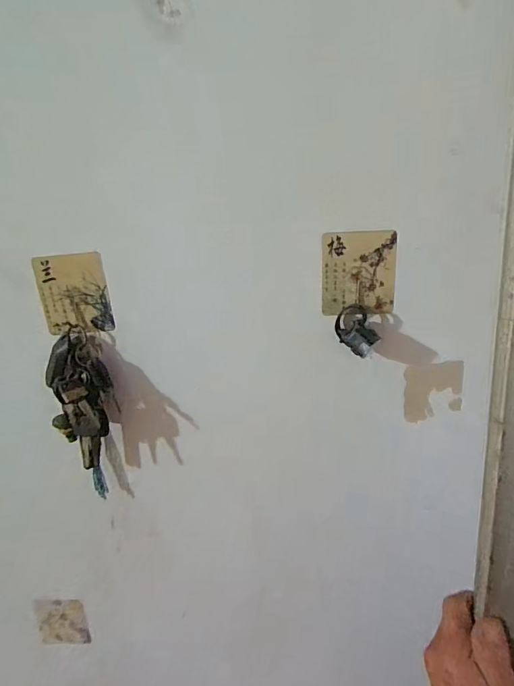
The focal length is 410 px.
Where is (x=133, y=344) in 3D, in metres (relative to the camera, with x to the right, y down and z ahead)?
(-0.136, 0.002, 0.454)

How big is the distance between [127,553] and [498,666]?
1.351 feet

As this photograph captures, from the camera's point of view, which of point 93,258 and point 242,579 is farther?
point 242,579

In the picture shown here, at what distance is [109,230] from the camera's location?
1.397 ft

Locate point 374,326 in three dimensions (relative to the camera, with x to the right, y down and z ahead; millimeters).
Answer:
(124, -17, 438)

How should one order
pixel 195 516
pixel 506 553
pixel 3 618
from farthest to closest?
pixel 3 618 → pixel 195 516 → pixel 506 553

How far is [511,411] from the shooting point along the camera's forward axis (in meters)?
0.272

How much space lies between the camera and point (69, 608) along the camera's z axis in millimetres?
570

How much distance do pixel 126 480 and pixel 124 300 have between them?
8.66 inches

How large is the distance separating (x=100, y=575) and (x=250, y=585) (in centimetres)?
19.6

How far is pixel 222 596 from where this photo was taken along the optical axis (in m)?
0.538

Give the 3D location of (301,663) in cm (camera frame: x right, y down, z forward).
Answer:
(5.8, 41.5, 53.7)

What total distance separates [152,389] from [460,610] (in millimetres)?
355

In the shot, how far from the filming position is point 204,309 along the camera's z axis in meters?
0.493

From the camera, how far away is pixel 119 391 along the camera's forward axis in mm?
455

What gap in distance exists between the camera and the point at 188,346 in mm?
486

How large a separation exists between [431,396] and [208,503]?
300 millimetres

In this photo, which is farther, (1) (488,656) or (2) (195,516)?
(2) (195,516)

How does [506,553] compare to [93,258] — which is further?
[93,258]

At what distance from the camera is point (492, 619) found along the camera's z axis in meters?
0.315

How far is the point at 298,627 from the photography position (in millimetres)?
544

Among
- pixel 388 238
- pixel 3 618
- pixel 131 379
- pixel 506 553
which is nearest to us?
pixel 506 553

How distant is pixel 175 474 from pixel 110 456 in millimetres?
78
